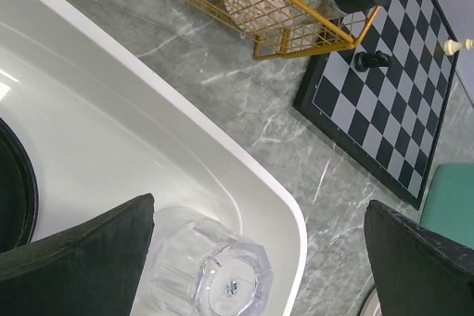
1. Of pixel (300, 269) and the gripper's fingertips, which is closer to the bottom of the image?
Pixel (300, 269)
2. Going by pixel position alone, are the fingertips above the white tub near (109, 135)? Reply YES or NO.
NO
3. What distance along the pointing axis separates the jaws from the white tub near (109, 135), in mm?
About 100 mm
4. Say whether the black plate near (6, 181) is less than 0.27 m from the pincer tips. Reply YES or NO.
YES
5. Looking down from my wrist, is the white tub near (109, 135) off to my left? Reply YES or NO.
YES
